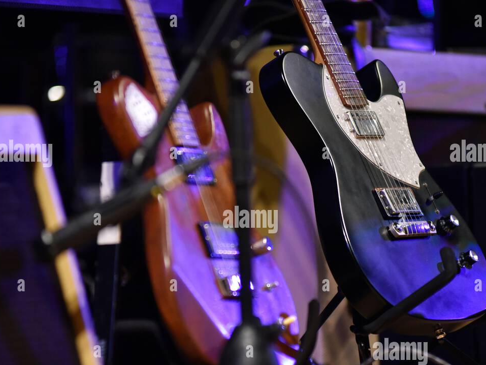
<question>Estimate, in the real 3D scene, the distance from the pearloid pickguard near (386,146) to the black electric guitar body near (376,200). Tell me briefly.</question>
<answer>Just about 0.3ft.</answer>
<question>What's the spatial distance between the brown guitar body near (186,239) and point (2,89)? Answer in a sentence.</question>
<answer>It comes to 1.8ft.</answer>
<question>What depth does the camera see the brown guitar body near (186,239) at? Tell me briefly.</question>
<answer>About 4.4ft from the camera.</answer>
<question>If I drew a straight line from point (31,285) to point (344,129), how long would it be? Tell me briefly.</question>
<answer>roughly 1.7ft</answer>
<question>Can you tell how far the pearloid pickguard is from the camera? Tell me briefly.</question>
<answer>Roughly 4.8ft.</answer>
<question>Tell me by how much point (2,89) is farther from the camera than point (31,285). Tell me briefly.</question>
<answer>Close to 2.2ft.</answer>
